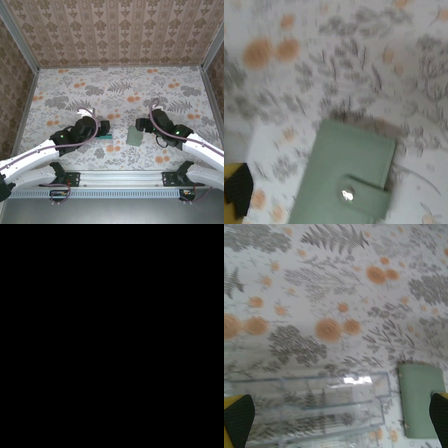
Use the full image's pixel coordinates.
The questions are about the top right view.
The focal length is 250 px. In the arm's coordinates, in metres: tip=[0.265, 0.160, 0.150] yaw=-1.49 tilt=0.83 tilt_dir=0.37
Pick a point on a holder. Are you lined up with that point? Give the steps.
Holder: at (344, 171)
Where the gripper would land, going straight down: (403, 169)
Gap right in the picture ≈ -0.051 m
Gap up in the picture ≈ -0.001 m
Picture right, in the arm's axes = (cos(yaw), sin(yaw)) = (cos(-1.49), sin(-1.49)) = (0.081, -0.997)
Picture up, in the arm's axes = (-sin(yaw), cos(yaw)) = (0.997, 0.081)
Move = gap right × picture right + gap up × picture up = -0.051 × (0.081, -0.997) + (-0.001) × (0.997, 0.081) = (-0.005, 0.051) m
New position = tip + move = (0.265, 0.160) + (-0.005, 0.051) = (0.260, 0.211) m
Distance to move = √((-0.005)² + 0.051²) = 0.051 m
Lined up (within 0.02 m)? 0.051 ≥ 0.02, so no
